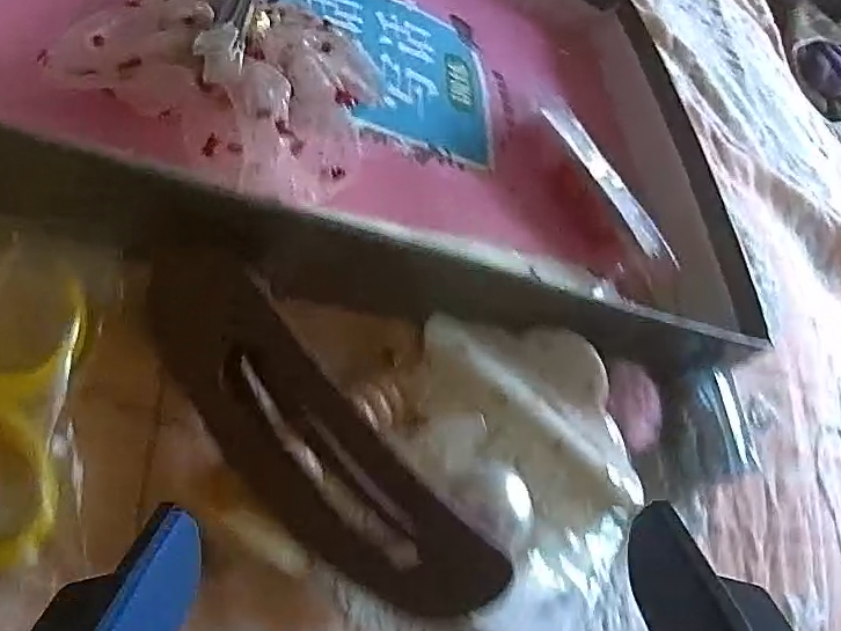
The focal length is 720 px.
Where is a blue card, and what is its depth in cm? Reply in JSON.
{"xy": [401, 63], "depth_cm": 26.1}
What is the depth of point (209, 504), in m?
0.159
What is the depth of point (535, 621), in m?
0.191
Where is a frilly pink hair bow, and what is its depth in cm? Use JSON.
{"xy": [192, 53], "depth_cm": 17.3}
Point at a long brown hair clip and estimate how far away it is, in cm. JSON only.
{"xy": [319, 446], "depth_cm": 14.8}
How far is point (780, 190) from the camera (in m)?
0.422
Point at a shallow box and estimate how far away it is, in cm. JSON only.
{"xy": [227, 230], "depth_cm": 16.1}
